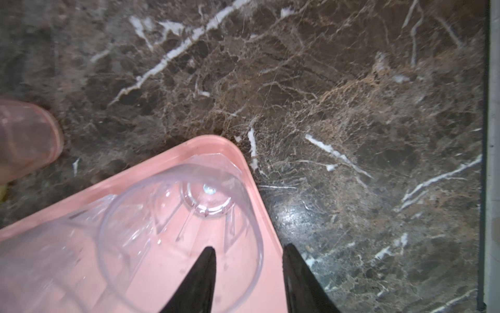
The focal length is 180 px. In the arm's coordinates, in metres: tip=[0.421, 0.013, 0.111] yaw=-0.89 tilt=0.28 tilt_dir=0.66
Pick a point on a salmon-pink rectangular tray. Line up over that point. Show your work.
Salmon-pink rectangular tray: at (266, 299)
Where the gripper would land: (247, 193)
Gap right in the picture: about 0.022 m
Gap up in the picture: about -0.130 m
Picture right, in the arm's axes = (cos(yaw), sin(yaw)) = (cos(-0.89), sin(-0.89)) = (0.629, -0.777)
Picture up, in the arm's axes = (-sin(yaw), cos(yaw)) = (0.777, 0.629)
Move = gap right * picture right + gap up * picture up = 0.022 * (0.629, -0.777) + (-0.130) * (0.777, 0.629) = (-0.087, -0.099) m
Target = tip + move = (0.421, 0.013) + (-0.087, -0.099) = (0.334, -0.086) m
Length of the move = sqrt((-0.087)^2 + (-0.099)^2) = 0.132 m
Lined up to begin with (within 0.02 m)? 0.132 >= 0.02, so no
